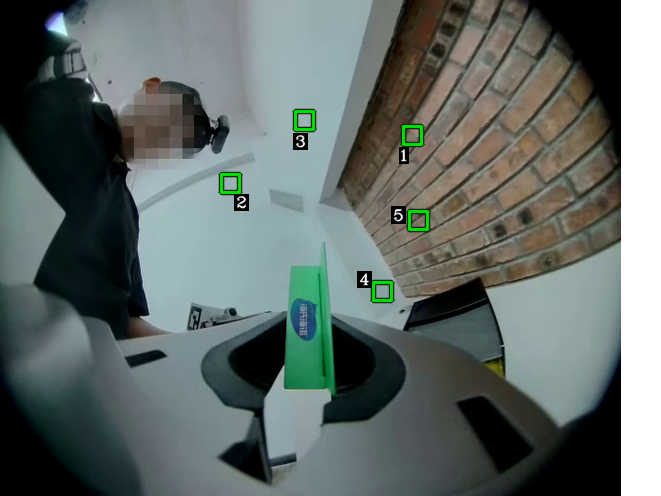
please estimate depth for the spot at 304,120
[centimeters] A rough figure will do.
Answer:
The estimated depth of the spot at 304,120 from the camera is 55 centimeters.
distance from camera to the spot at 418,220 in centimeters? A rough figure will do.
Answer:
The distance between the lens and the spot at 418,220 is 44 centimeters.
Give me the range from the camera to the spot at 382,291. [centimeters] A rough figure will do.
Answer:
The distance between the lens and the spot at 382,291 is 65 centimeters.
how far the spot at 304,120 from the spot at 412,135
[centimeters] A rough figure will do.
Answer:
The spot at 412,135 lies at a distance from the spot at 304,120 of about 46 centimeters.
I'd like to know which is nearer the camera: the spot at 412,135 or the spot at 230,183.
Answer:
From the camera's viewpoint, the closer of the spot at 412,135 and the spot at 230,183 is the spot at 412,135.
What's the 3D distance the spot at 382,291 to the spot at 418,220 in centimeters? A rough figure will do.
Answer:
The distance separating the spot at 382,291 and the spot at 418,220 is roughly 38 centimeters.
